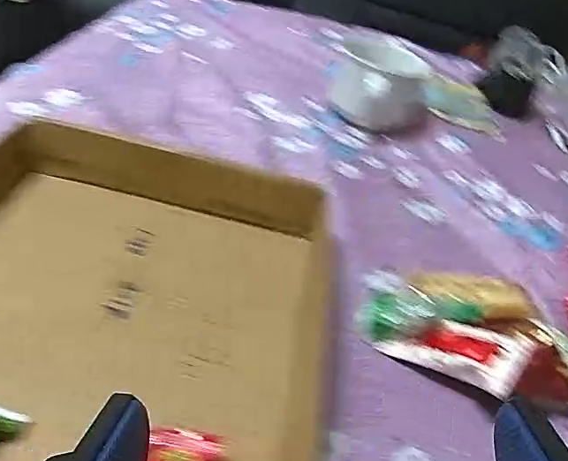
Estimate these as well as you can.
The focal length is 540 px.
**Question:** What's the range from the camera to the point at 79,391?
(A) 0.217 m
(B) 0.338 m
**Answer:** (A) 0.217 m

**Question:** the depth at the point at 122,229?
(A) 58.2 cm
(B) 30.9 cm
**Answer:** (B) 30.9 cm

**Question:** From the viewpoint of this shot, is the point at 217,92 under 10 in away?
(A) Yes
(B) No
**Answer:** (B) No

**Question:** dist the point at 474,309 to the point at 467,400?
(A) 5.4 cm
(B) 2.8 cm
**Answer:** (A) 5.4 cm

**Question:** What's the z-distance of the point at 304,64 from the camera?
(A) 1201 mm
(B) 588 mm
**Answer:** (B) 588 mm

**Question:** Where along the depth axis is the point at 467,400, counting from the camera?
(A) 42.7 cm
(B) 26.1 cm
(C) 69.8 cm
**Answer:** (B) 26.1 cm

